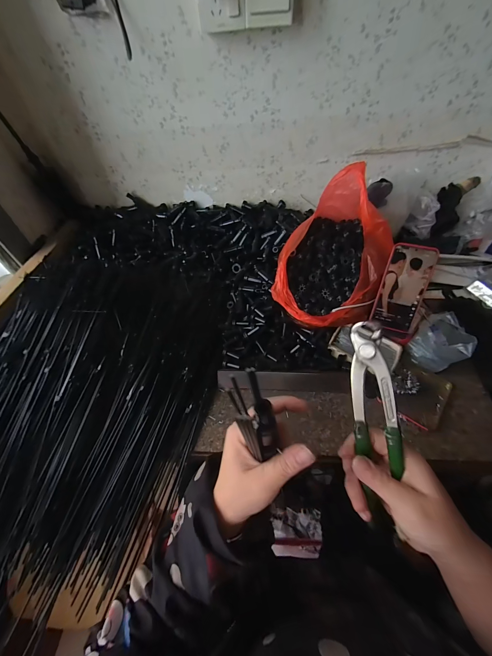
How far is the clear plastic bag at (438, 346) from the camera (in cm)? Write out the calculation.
Edge pixels: (412, 360), (457, 319)
Real size ≈ 12.4 cm
Size in pixels = sqrt((457 - 412)^2 + (360 - 319)^2) = 61 px
Focal length ≈ 260 px
Depth = focal length * real size / size in pixels = 260 * 12.4 / 61 = 52.9 cm
